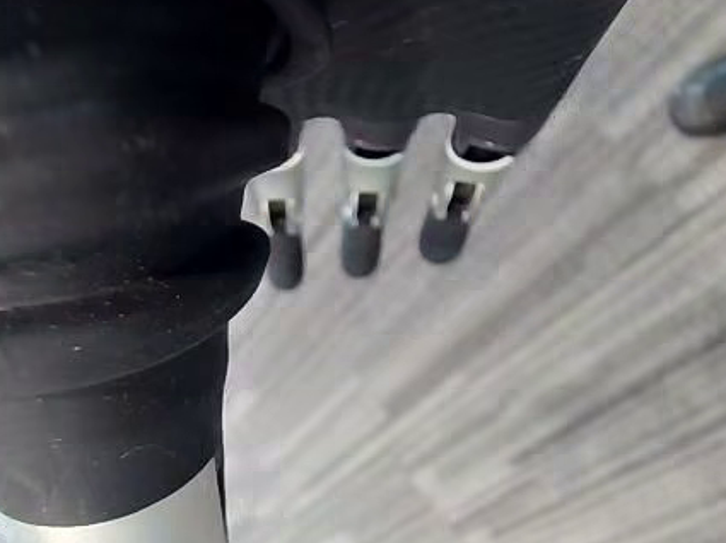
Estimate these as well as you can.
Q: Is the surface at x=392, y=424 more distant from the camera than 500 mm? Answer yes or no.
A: Yes
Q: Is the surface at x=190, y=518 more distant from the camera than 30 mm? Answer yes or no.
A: Yes
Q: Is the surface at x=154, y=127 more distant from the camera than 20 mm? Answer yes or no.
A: Yes
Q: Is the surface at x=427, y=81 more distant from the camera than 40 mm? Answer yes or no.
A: Yes
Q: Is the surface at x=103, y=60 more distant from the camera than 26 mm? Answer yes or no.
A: Yes
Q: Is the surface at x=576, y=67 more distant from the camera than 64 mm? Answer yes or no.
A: Yes
